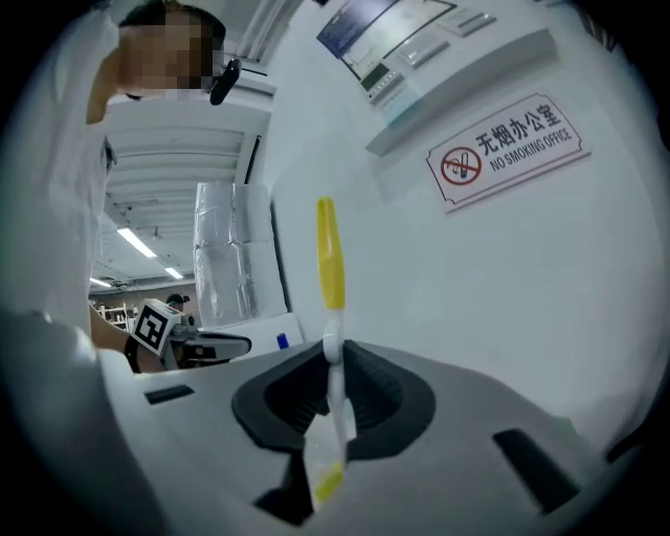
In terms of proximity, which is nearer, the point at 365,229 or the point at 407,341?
the point at 407,341

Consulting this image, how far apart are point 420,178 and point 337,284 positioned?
259 millimetres

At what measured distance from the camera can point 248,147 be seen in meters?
1.16

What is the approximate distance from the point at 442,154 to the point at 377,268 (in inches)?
9.82

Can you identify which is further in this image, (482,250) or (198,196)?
(198,196)

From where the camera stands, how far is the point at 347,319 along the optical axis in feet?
1.38

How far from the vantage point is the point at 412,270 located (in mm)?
274

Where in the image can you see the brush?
[329, 251]

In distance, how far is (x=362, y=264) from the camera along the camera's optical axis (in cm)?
36.6

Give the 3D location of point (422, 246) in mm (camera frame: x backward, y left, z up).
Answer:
(-257, -148, 33)

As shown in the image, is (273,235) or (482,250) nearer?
(482,250)

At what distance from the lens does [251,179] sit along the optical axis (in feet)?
4.33

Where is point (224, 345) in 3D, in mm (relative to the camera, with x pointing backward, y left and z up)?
(-208, 184, -131)

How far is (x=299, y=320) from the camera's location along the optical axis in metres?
0.64

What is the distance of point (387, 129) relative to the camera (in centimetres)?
23.1

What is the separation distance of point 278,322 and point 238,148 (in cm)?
178.0

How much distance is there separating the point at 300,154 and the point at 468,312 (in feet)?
2.35

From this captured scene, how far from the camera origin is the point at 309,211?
1.720ft
